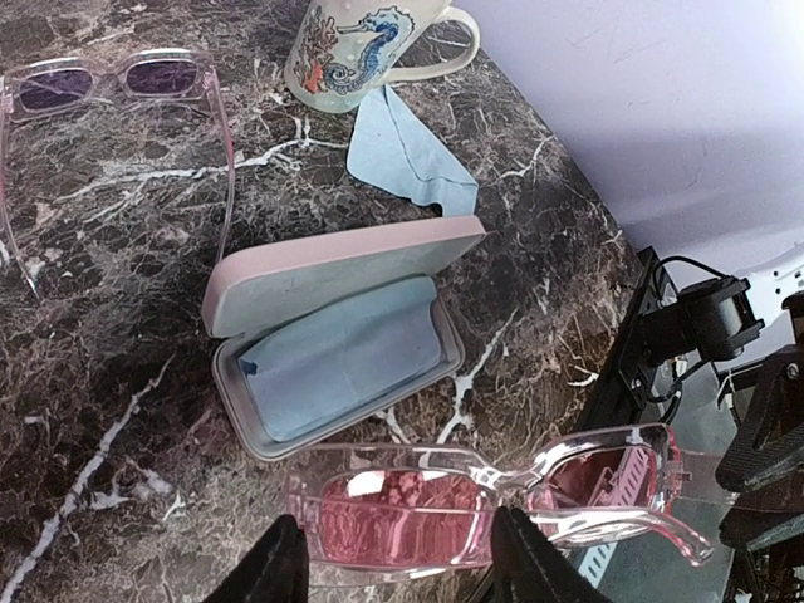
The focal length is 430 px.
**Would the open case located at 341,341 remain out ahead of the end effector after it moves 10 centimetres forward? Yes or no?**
Yes.

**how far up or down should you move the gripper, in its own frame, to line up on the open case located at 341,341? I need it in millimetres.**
Down 37 millimetres.

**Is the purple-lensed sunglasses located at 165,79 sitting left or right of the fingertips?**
Left.

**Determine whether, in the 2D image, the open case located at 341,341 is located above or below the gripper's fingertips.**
Above.

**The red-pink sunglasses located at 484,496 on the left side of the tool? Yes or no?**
No.

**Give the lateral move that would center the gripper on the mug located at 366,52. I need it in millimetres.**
Left 22 millimetres.

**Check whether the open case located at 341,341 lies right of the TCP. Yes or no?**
No.

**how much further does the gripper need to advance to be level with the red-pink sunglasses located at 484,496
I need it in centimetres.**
Roughly 1.9 centimetres.

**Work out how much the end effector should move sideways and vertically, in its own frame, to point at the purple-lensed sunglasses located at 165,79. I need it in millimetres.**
Left 174 millimetres / up 133 millimetres.

